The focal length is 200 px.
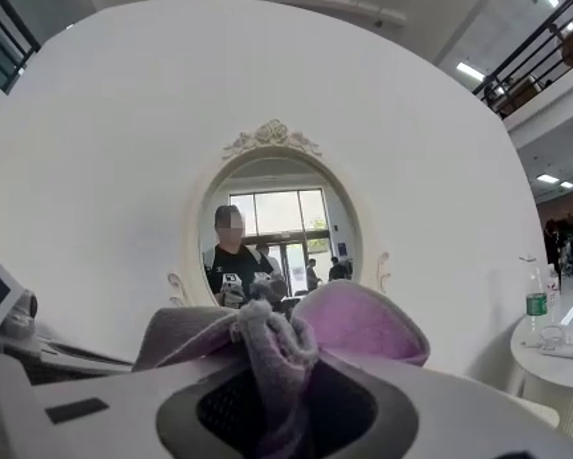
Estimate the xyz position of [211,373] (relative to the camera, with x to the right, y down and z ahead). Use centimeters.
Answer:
(-2.9, 5.5, 6.3)

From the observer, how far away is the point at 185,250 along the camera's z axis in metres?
0.496

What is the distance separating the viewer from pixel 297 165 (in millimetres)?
637

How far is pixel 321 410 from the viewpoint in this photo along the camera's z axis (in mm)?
71

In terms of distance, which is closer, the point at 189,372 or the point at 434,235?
the point at 189,372

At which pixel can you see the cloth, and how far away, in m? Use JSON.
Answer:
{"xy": [285, 340], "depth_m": 0.078}

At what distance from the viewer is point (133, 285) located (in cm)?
46.9

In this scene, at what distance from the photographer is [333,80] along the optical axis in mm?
723

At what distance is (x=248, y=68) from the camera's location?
0.690 meters

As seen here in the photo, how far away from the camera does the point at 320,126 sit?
64.4cm

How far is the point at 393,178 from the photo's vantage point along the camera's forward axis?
62.7 cm

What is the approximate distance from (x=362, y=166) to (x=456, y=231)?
44.3 centimetres

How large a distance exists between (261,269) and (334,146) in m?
0.455

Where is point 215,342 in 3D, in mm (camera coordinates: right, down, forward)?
(-34, 53, 83)

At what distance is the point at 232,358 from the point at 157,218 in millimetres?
565

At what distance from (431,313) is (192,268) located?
2.406 ft

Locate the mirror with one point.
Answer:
(275, 242)

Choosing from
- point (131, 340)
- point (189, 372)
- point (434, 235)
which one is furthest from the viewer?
point (434, 235)

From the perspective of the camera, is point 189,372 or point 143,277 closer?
point 189,372
